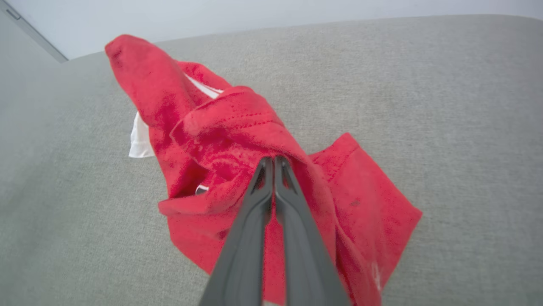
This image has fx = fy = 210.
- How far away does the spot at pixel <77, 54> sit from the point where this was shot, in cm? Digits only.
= 77.1
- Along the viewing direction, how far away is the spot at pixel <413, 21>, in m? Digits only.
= 0.312
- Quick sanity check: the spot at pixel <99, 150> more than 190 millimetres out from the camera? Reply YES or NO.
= YES
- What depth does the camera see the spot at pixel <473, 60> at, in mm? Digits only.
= 239
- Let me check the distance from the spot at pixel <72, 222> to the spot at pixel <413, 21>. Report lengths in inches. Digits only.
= 21.3
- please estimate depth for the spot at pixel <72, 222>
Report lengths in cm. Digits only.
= 22.8
